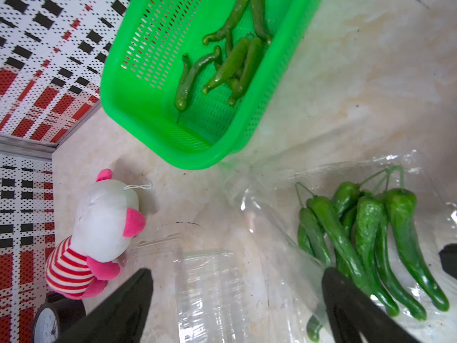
To line up the gripper with the pink-and-white plush, which way, left or right, should the pink-and-white plush be moved in the camera's view?
right
Suppose the pink-and-white plush stays put and the gripper edges left from the camera's view. Does the gap between them shrink?
yes
